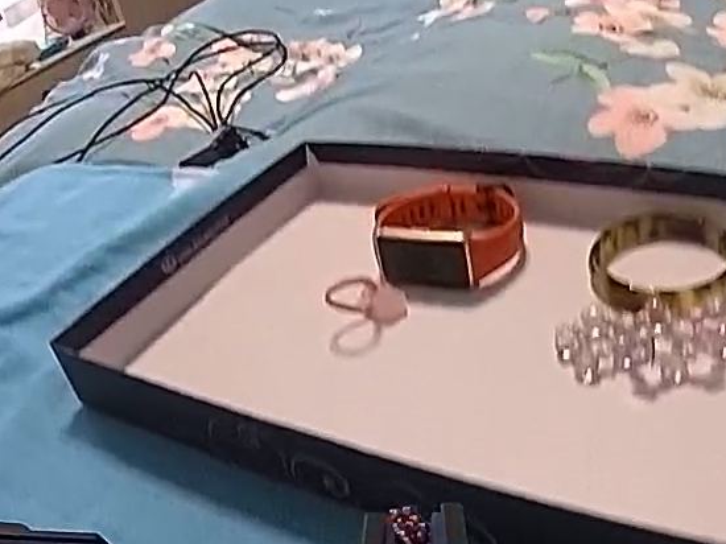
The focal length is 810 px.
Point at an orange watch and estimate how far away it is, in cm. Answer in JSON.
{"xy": [440, 238], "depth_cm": 32.8}
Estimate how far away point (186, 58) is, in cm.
110.5
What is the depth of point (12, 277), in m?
0.447
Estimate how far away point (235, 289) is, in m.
0.379
